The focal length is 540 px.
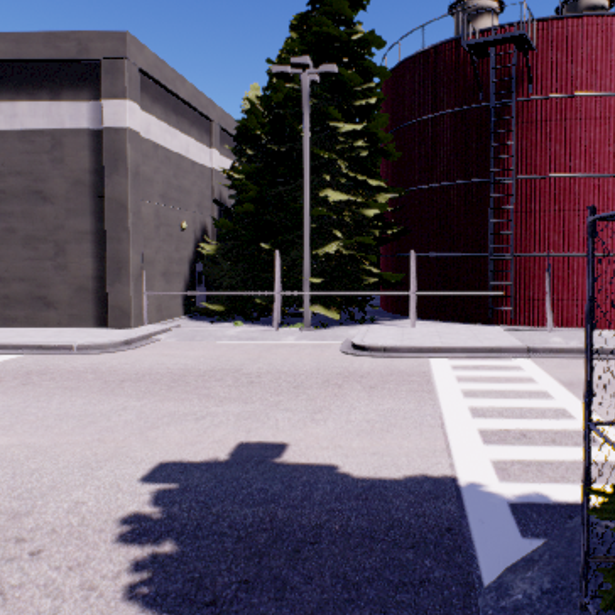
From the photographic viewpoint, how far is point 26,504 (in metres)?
7.02

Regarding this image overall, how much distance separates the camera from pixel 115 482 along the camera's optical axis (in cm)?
753

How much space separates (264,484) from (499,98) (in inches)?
761

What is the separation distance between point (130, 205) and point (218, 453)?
15022 millimetres

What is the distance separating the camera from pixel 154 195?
2348 centimetres

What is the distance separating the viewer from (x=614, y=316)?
19871mm

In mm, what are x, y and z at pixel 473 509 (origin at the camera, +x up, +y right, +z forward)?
(-2326, 1945, 6116)

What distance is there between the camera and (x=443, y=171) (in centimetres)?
2294

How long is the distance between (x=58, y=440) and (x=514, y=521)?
7.16 meters

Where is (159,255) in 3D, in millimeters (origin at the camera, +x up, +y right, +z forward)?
(2238, -6074, 24050)

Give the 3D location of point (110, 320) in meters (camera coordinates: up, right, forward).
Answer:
(-0.42, -7.19, 21.65)

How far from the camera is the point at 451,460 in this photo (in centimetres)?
762

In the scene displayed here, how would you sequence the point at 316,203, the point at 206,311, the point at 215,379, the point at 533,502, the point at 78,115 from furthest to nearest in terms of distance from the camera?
the point at 206,311 → the point at 316,203 → the point at 78,115 → the point at 215,379 → the point at 533,502

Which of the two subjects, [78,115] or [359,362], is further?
[78,115]

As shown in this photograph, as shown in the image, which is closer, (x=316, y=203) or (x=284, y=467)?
(x=284, y=467)

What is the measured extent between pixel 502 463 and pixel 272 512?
129 inches

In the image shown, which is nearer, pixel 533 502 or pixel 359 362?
pixel 533 502

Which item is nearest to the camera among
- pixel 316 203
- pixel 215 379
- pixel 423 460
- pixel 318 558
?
pixel 318 558

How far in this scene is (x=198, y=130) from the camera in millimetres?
27987

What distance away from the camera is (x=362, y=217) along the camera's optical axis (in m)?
22.6

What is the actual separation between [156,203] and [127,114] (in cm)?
398

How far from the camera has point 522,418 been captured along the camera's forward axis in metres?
9.43

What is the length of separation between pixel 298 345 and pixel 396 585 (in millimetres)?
13627
